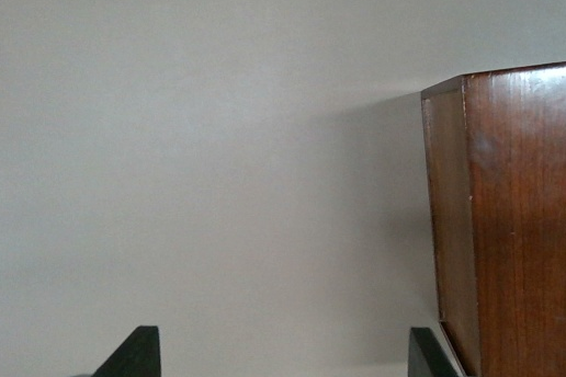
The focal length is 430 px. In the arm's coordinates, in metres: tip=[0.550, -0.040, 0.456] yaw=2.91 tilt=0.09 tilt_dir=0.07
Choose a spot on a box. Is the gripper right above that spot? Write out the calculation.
Box: pixel (548, 241)
Where the gripper would land: (331, 196)
Error right in the picture ≈ 0.213 m
Error up in the picture ≈ -0.019 m
Picture right, in the arm's axes = (cos(yaw), sin(yaw)) = (cos(2.91), sin(2.91)) = (-0.973, 0.230)
Picture up, in the arm's axes = (-sin(yaw), cos(yaw)) = (-0.230, -0.973)
Move = error right · picture right + error up · picture up = 0.213 · (-0.973, 0.230) + (-0.019) · (-0.230, -0.973) = (-0.203, 0.067) m
Target = tip + move = (0.550, -0.040) + (-0.203, 0.067) = (0.347, 0.027) m
Length of the move = √((-0.203)² + 0.067²) = 0.214 m
Lined up (within 0.02 m)? 0.214 ≥ 0.02, so no
